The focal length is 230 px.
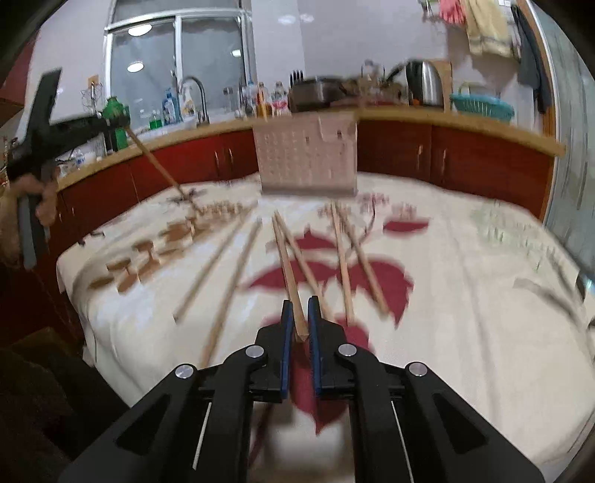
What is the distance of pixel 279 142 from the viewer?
36.3cm

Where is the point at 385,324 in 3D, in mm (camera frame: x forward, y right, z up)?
(152, 63, -54)

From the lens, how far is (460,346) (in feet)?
0.395

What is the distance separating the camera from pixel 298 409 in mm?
104

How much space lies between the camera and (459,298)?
0.160 m

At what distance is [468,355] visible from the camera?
11.3cm

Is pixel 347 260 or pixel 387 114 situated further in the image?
pixel 387 114

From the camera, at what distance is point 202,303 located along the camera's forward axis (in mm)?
187

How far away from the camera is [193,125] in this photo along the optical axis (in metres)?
1.191

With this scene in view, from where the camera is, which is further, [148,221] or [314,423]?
[148,221]

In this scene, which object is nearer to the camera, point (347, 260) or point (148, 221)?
point (347, 260)

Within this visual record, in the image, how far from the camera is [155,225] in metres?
0.373

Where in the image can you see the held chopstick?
[159,165]

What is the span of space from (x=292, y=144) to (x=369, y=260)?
244 mm

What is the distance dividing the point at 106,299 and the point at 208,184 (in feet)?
1.568

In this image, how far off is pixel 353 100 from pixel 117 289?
1024mm

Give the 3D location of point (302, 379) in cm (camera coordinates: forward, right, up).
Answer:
(12.1, 0.2, -7.7)

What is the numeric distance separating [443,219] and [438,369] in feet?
0.820
